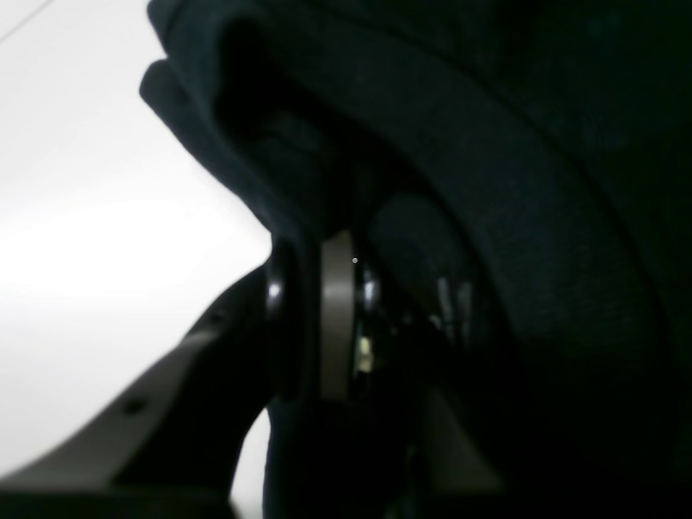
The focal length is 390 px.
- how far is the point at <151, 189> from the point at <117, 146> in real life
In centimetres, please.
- 2.0cm
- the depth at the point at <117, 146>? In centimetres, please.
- 13.9cm
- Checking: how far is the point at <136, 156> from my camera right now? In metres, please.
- 0.138m
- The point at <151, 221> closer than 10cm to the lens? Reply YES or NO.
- NO
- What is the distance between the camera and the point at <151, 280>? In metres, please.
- 0.144m
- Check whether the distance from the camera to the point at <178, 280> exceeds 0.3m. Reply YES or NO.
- NO
